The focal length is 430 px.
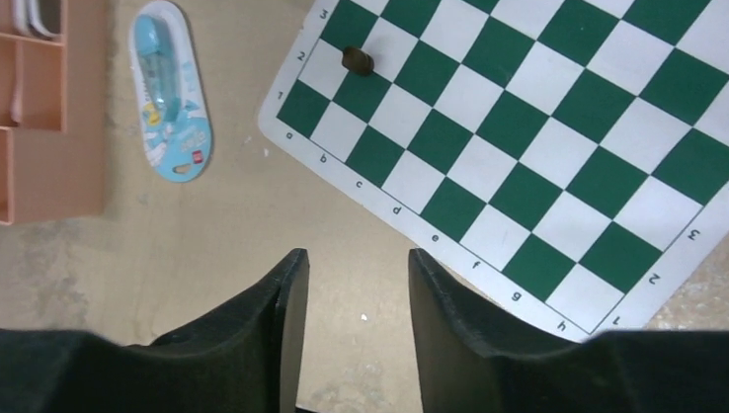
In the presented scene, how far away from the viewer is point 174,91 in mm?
400

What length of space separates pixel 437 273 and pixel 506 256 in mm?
217

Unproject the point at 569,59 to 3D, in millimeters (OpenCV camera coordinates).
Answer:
(138, -99, 290)

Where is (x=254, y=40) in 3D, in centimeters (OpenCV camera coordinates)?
(-9.5, -14.4, 37.1)

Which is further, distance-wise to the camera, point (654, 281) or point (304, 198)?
point (304, 198)

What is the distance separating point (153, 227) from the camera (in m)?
0.429

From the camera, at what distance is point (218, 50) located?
384mm

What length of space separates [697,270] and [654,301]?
3.3cm

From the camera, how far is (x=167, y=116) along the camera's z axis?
1.304ft

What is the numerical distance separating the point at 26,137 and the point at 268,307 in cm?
39.6

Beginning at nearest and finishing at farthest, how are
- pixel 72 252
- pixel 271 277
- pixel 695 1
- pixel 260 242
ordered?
pixel 271 277 < pixel 695 1 < pixel 260 242 < pixel 72 252

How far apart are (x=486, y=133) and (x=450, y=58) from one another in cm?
6.1

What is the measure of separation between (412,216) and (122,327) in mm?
344

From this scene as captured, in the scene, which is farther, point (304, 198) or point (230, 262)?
point (230, 262)

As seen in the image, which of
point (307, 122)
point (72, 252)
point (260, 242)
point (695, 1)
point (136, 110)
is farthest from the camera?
point (72, 252)

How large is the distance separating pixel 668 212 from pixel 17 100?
0.544 metres

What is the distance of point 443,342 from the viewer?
83mm

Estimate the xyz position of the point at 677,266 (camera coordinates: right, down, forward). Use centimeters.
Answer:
(20.6, 3.9, 28.0)

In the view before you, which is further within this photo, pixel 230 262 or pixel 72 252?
pixel 72 252

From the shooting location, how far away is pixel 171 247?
1.388ft

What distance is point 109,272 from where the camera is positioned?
45.5 cm

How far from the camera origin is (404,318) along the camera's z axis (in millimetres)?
348

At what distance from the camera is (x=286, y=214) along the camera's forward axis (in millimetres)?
376
